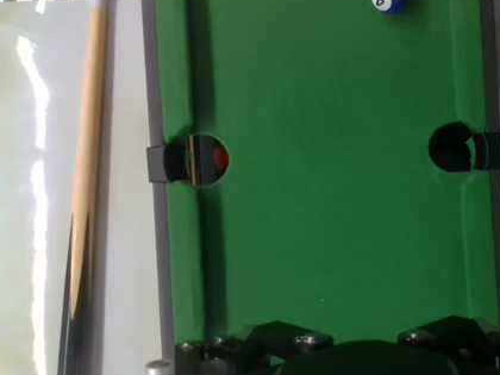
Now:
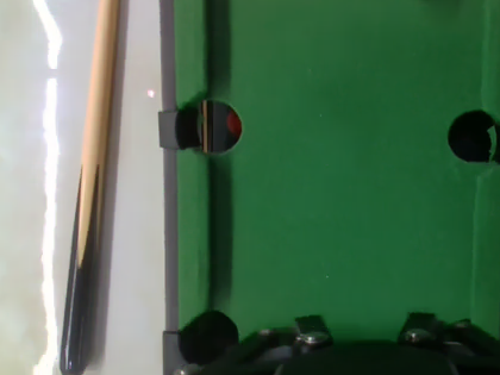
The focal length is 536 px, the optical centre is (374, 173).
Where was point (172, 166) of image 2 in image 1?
[161, 200]
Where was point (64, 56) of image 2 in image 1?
[53, 111]
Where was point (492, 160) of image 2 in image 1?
[473, 168]
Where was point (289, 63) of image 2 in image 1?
[271, 93]
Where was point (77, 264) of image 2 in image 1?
[70, 316]
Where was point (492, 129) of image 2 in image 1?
[470, 140]
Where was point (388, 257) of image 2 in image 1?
[382, 274]
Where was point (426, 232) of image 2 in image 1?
[417, 245]
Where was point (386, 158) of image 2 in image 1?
[371, 176]
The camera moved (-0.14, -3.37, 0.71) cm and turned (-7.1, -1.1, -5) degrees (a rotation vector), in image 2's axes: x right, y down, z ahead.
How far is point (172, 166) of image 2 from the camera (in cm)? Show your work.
Match in image 1: (161, 200)
Lens distortion: small
Corrected for the turn = (161, 200) rotated by (7.1, 1.1, 5) degrees = (173, 115)
Shift in y = 115 - 166 = -51 px
Pixels from centre = 115 - 173 = -58 px
Depth = (focal length · move down - pixels from centre · move ahead) / shift = (536 · (-3.37) - (-58) · 0.71) / (-51) = (-1806.32 - (-41.18)) / (-51) = -1765.14 / (-51) = 34.6 cm
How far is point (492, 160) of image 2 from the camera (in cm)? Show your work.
Match in image 1: (473, 168)
Lens distortion: small
Corrected for the turn = (473, 168) rotated by (7.1, 1.1, 5) degrees = (487, 110)
Shift in y = 110 - 160 = -50 px
Pixels from centre = 110 - 173 = -63 px
Depth = (focal length · move down - pixels from centre · move ahead) / shift = (536 · (-3.37) - (-63) · 0.71) / (-50) = (-1806.32 - (-44.73)) / (-50) = -1761.59 / (-50) = 35.2 cm
